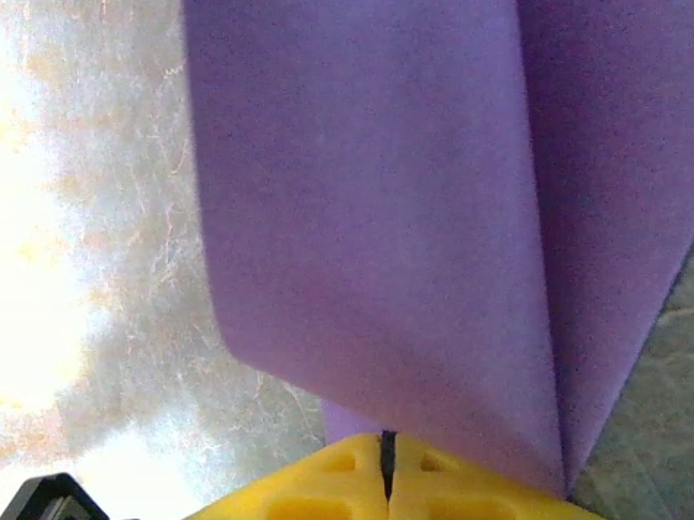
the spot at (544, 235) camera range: 6.3 cm
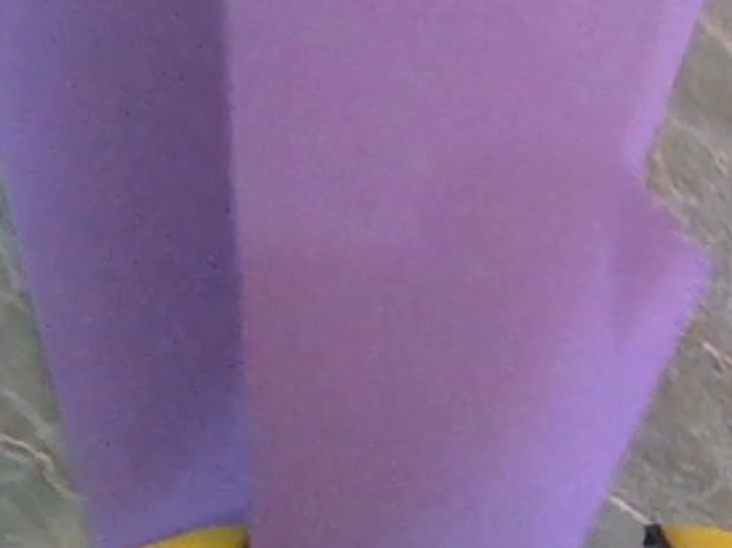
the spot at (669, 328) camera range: 14.0 cm
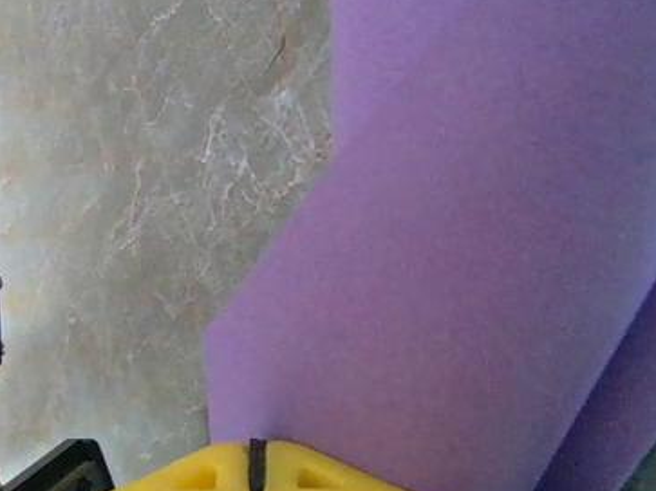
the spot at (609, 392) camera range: 8.2 cm
